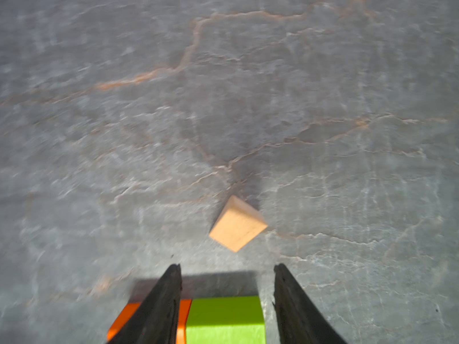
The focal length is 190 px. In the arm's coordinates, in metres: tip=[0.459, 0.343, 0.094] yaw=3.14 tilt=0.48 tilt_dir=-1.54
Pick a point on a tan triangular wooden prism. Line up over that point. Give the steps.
Tan triangular wooden prism: at (240, 224)
Where the gripper would land: (227, 235)
Gap right in the image ≈ 0.010 m
Gap up in the image ≈ 0.010 m
Image right, in the arm's axes = (cos(yaw), sin(yaw)) = (cos(3.14), sin(3.14)) = (-1.000, 0.002)
Image up, in the arm's axes = (-sin(yaw), cos(yaw)) = (-0.002, -1.000)
Move = gap right · image right + gap up · image up = 0.010 · (-1.000, 0.002) + 0.010 · (-0.002, -1.000) = (-0.010, -0.010) m
New position = tip + move = (0.459, 0.343) + (-0.010, -0.010) = (0.449, 0.333) m
Length of the move = √((-0.010)² + (-0.010)²) = 0.014 m
Lined up before the move (within 0.02 m)? 0.014 < 0.02, so yes
